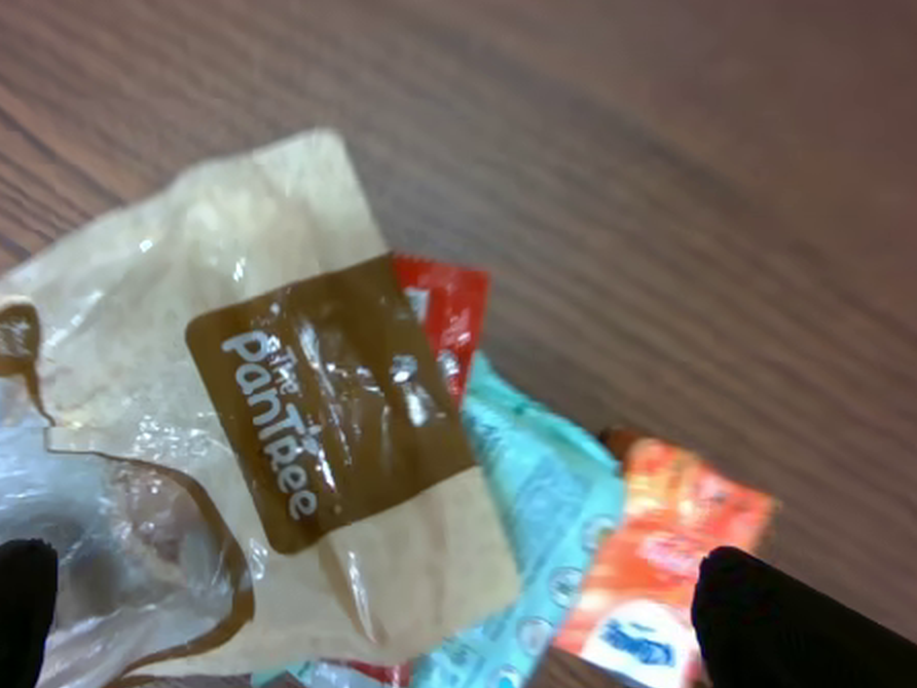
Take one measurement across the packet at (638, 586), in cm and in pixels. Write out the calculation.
True span ≈ 7.5 cm
Endpoints: (601, 667), (698, 456)
Span in the image = √((698 − 601)² + (667 − 456)²) = 232 px
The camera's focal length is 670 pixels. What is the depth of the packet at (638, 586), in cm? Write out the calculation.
Distance from the camera = focal length × true span ÷ span in the image = 670 × 7.5 ÷ 232 = 21.7 cm
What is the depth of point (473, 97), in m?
0.221
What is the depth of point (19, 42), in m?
0.202
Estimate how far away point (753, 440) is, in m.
0.243
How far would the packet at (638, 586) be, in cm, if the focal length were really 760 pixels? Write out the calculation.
Distance from the camera = focal length × true span ÷ span in the image = 760 × 7.5 ÷ 232 = 24.6 cm
